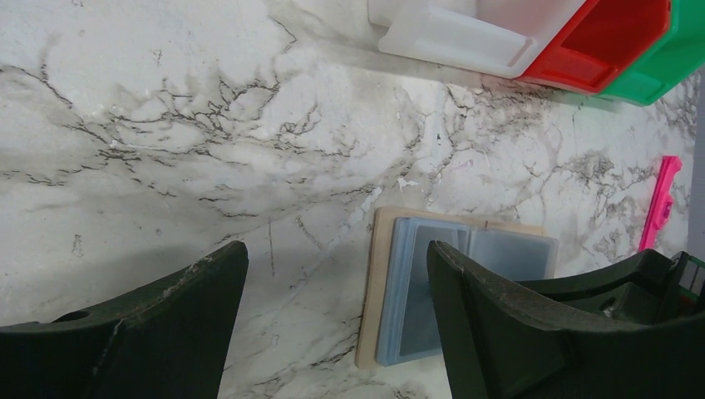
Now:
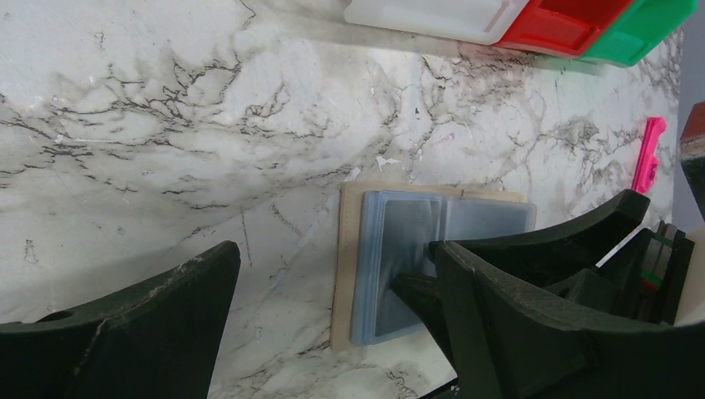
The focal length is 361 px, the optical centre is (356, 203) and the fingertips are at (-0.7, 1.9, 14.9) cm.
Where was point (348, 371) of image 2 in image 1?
[357, 387]
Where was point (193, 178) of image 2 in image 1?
[227, 187]
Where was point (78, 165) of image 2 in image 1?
[127, 169]
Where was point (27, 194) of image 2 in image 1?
[81, 193]
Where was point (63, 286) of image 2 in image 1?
[102, 280]
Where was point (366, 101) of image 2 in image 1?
[391, 125]
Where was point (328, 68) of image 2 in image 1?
[358, 92]
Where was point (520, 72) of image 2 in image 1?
[538, 105]
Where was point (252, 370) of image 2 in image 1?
[266, 377]
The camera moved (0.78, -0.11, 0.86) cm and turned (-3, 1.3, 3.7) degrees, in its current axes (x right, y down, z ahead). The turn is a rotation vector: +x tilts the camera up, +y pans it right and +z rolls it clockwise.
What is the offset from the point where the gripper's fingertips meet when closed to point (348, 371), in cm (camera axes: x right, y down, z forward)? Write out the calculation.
In image 1: (357, 387)
Lens distortion: small
Corrected for the turn = (357, 387) rotated by (3, -1.3, -3.7) degrees = (360, 364)
Parallax in x = 360 − 348 = 12 px
Pixels from centre = 360 − 356 = 4 px
Depth = (focal length × move right − pixels from centre × move ahead) ÷ parallax = (361 × 0.78 − 4 × 0.86) ÷ 12 = (281.58 − 3.44) ÷ 12 = 278.14 ÷ 12 = 23.2 cm
Right of the camera = (x − centre x) × depth ÷ focal length = (348 − 356) × 23.2 ÷ 361 = -0.5 cm
Down from the camera = (y − centre y) × depth ÷ focal length = (371 − 203) × 23.2 ÷ 361 = 10.8 cm
From the fingertips = (right, down, depth) − fingertips = (-0.5, 10.8, 23.2) − (-0.7, 1.9, 14.9) = (0.2, 8.9, 8.3) cm
Would the fingertips close on that exact spot? no
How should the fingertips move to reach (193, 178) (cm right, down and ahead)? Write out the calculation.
In image 1: (227, 187)
Lens distortion: small
Corrected for the turn = (227, 187) rotated by (3, -1.3, -3.7) degrees = (216, 177)
Parallax in x = 216 − 193 = 23 px
Pixels from centre = 216 − 356 = -140 px
Depth = (focal length × move right − pixels from centre × move ahead) ÷ parallax = (361 × 0.78 − (-140) × 0.86) ÷ 23 = (281.58 − (-120.4)) ÷ 23 = 401.98 ÷ 23 = 17.5 cm
Right of the camera = (x − centre x) × depth ÷ focal length = (193 − 356) × 17.5 ÷ 361 = -7.9 cm
Down from the camera = (y − centre y) × depth ÷ focal length = (178 − 203) × 17.5 ÷ 361 = -1.2 cm
From the fingertips = (right, down, depth) − fingertips = (-7.9, -1.2, 17.5) − (-0.7, 1.9, 14.9) = (-7.2, -3.1, 2.6) cm
Would the fingertips close on that exact spot? no
